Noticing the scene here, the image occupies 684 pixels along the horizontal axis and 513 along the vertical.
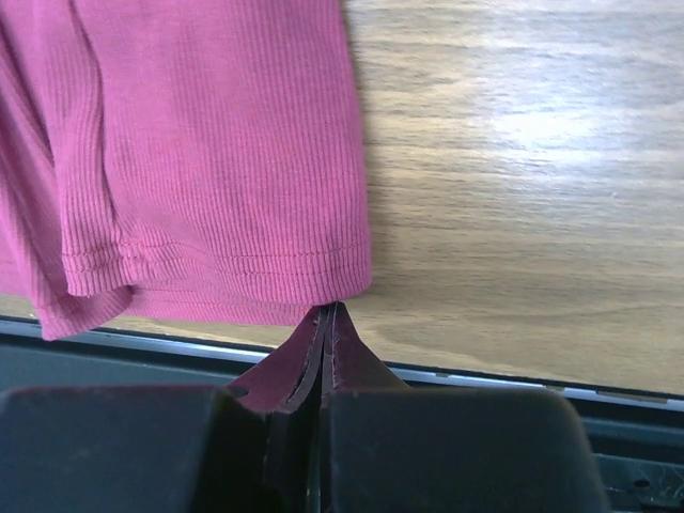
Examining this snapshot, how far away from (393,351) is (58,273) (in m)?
0.137

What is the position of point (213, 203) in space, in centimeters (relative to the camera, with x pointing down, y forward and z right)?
(-1.8, 13.9, -4.3)

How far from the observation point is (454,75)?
120 millimetres

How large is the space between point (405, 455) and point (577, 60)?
0.400 ft

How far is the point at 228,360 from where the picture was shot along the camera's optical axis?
0.199 m

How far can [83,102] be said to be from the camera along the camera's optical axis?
0.140 meters

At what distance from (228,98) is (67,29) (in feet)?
0.186

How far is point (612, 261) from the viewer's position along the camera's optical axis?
14.1 cm

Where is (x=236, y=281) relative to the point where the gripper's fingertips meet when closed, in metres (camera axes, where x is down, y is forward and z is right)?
(-0.011, 0.001, -0.033)

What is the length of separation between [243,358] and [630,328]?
159 mm

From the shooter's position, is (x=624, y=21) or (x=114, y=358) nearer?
(x=624, y=21)

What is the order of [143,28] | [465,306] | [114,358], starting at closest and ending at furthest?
[143,28]
[465,306]
[114,358]

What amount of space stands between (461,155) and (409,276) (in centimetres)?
4.8

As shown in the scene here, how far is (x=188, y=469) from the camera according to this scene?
1.19 inches

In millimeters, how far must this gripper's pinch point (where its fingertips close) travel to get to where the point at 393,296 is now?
28

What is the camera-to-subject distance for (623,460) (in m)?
0.191

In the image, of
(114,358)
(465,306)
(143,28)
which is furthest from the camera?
(114,358)

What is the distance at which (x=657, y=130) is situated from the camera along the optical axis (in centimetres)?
11.9

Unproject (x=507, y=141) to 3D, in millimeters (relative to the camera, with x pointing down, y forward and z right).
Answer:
(-36, 127, 49)

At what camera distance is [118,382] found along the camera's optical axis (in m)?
0.219

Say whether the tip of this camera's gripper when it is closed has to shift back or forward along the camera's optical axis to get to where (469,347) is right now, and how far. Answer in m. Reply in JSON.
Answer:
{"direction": "forward", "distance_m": 0.021}

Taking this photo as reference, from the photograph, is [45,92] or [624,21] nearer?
[624,21]

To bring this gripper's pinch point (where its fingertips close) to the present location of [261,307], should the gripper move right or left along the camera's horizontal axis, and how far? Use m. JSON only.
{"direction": "left", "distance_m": 0.027}

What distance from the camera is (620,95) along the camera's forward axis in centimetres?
11.6

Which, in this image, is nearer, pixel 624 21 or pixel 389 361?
pixel 624 21

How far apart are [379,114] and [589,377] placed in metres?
0.132

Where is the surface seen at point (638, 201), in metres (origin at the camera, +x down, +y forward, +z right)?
(-0.018, 0.129, 0.091)
